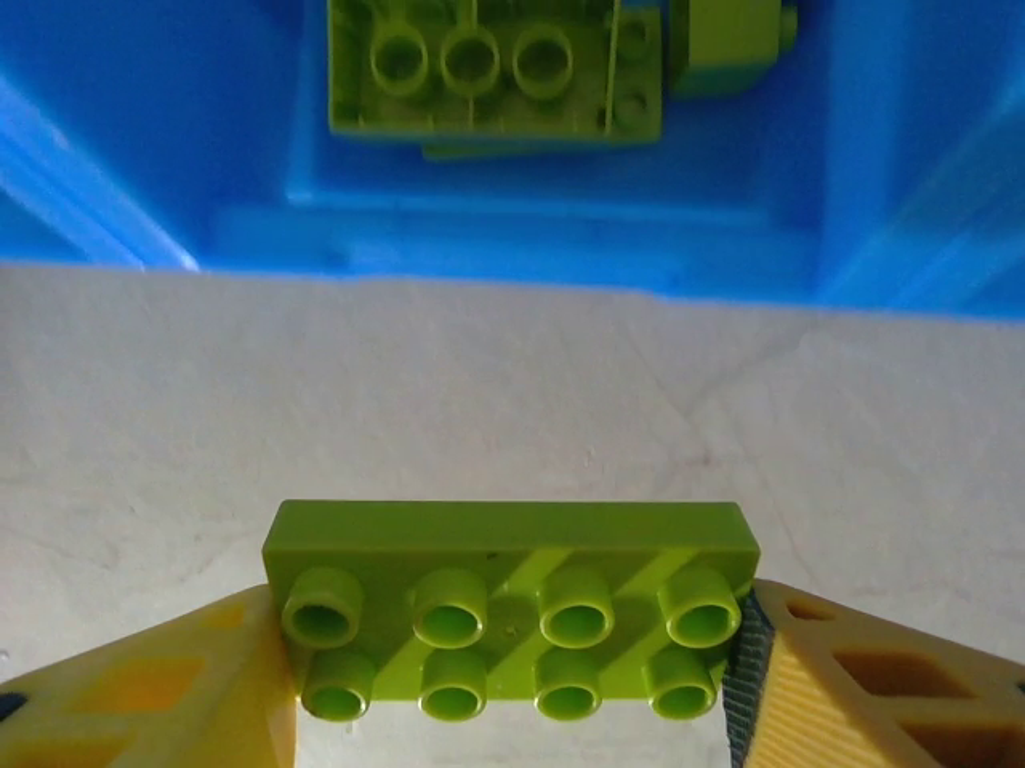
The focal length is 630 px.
What would the green lego at column 450, row 607 measure tip to tip? (in cm) Leave out the unit.
5.8
